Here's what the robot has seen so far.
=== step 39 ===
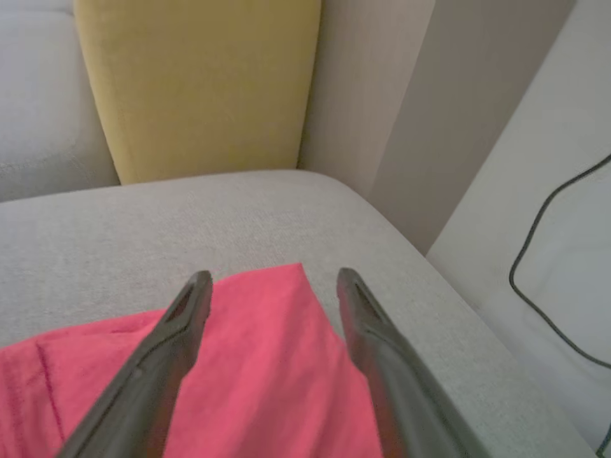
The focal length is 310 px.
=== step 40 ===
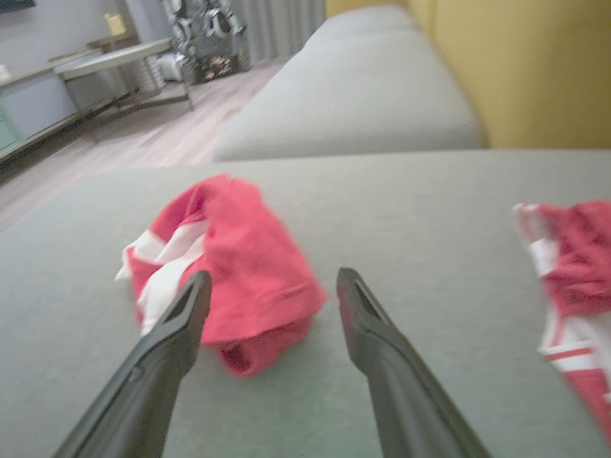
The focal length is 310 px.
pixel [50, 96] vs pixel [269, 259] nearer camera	Pixel [269, 259].
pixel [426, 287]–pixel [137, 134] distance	91.4 in.
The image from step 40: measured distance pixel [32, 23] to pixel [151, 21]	60.1 in.
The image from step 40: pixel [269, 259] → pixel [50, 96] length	108.8 in.
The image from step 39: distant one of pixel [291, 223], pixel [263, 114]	Pixel [263, 114].
